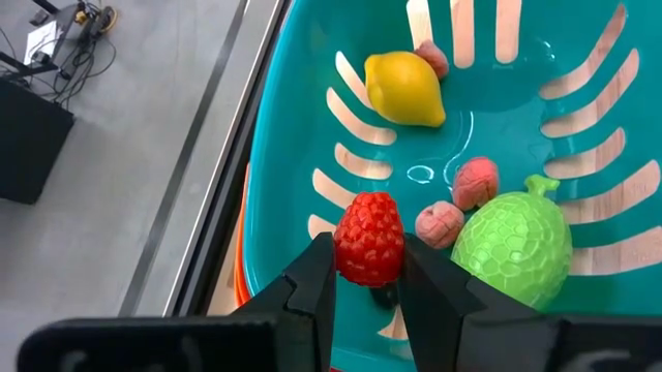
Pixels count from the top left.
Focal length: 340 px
Input: Where along the depth axis is the yellow lemon at column 403, row 87, counting from the camera?
a: 0.2 metres b: 1.7 metres c: 0.8 metres d: 0.4 metres
Output: a
Input: Of the spot at column 161, row 16 and the spot at column 61, row 314, which has the smaller depth?
a: the spot at column 61, row 314 b: the spot at column 161, row 16
Output: a
Input: depth of the spot at column 10, row 178
a: 3.5 metres b: 1.0 metres c: 0.5 metres d: 1.8 metres
Output: d
Input: The spot at column 454, row 142: more than 0.35 metres from the lens or not?
a: Yes b: No
Output: b
Input: does the spot at column 81, row 272 sit closer to the lens than the spot at column 54, row 85 does
a: No b: Yes
Output: b
Input: quick q: the spot at column 344, row 101 under 0.48 metres from the cam?
a: Yes b: No
Output: a
Input: How much is the distance from the yellow lemon at column 403, row 87 to the spot at column 61, row 314?
a: 3.9 metres b: 2.0 metres
Output: b
